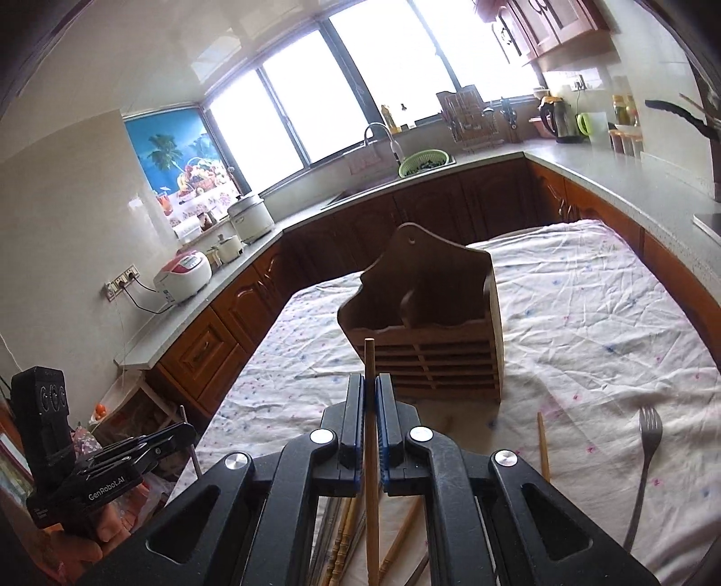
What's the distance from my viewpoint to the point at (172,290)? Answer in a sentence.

That's 114.6 centimetres.

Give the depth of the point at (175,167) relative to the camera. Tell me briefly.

Roughly 154.8 centimetres from the viewpoint.

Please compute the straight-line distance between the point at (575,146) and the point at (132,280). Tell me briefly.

roughly 231.9 centimetres

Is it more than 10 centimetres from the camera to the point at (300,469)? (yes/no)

No

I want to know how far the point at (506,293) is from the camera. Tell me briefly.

Somewhere near 38.9 centimetres.

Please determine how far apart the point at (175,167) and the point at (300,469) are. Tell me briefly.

roughly 236.1 centimetres

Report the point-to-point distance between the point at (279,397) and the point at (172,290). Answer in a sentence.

I get 113.1 centimetres.

